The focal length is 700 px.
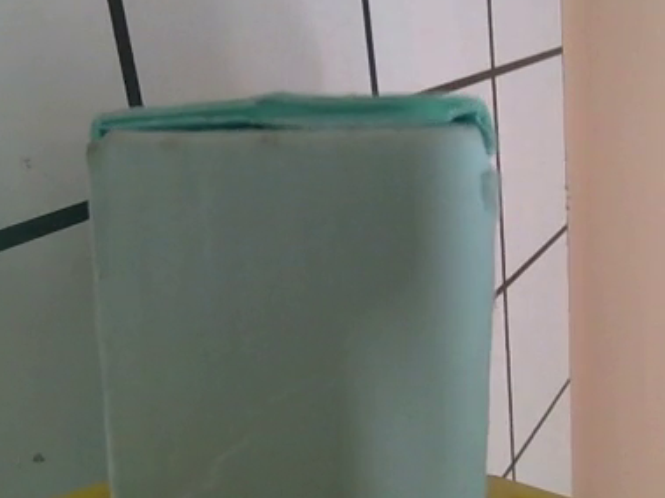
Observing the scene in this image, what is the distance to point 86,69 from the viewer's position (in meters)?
0.137

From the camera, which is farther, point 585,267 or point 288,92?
point 585,267

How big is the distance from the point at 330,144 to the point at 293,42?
0.136 metres

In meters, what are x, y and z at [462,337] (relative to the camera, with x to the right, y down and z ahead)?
(0.012, 0.009, 0.068)

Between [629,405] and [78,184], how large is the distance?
420mm

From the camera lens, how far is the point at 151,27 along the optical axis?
15.0 cm

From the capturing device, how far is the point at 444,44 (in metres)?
0.268

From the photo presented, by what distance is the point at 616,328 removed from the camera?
0.449 metres

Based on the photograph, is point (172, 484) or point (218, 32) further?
point (218, 32)

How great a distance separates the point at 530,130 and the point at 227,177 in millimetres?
313

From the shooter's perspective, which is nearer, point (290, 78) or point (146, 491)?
point (146, 491)

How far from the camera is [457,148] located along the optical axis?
0.065 metres

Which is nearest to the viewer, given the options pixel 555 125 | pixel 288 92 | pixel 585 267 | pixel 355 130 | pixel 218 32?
pixel 355 130

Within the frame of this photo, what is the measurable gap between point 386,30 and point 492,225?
0.178 meters

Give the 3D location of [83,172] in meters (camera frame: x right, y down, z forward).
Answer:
(-0.051, -0.016, 0.138)

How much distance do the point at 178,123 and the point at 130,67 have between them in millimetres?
89

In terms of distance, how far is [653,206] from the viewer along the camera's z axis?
417 mm

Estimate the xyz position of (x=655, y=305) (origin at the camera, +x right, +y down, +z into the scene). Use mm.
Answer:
(195, 35, 433)

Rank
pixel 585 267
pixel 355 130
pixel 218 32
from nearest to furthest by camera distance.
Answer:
pixel 355 130 < pixel 218 32 < pixel 585 267

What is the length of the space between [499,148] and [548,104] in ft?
0.225

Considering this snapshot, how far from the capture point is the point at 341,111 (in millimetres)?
66

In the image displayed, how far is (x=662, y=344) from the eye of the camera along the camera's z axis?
1.441ft

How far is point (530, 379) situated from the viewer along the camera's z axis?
0.382 meters
